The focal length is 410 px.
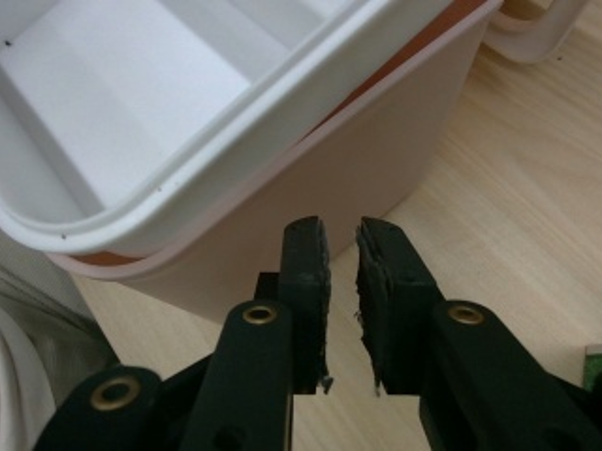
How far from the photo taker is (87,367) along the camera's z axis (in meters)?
0.321

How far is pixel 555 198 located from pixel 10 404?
348 millimetres

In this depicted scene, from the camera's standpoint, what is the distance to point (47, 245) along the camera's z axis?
0.089m

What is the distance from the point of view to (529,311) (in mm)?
202

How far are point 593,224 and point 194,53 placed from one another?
213 mm

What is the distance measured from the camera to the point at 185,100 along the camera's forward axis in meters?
0.144

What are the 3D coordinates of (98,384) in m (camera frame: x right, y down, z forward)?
(-0.030, 0.023, 0.059)

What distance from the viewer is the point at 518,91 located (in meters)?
0.247

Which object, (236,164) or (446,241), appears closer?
(236,164)

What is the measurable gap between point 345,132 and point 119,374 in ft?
0.275

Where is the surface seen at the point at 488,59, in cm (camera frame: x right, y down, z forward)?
(11.9, -10.6, 25.7)

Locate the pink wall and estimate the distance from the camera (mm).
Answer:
(358,179), 150 mm

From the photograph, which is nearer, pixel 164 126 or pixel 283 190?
pixel 283 190

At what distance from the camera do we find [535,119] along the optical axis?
239 mm

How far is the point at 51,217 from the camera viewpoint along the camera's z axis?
0.106 metres

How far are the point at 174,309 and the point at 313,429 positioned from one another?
0.319 feet

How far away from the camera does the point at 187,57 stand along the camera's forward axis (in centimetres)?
15.0

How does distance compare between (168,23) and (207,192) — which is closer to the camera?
(207,192)
